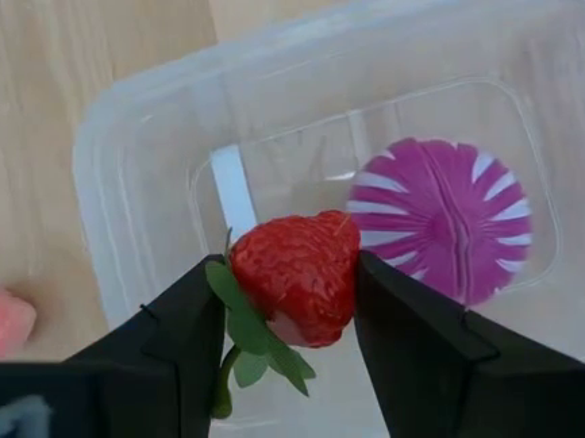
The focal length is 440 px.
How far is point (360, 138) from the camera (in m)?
0.173
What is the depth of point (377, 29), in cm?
12.8
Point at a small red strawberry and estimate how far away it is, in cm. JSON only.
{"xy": [295, 254], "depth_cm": 9.4}
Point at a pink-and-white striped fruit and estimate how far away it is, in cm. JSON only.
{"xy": [439, 210], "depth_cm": 12.7}
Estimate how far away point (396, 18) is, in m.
0.125
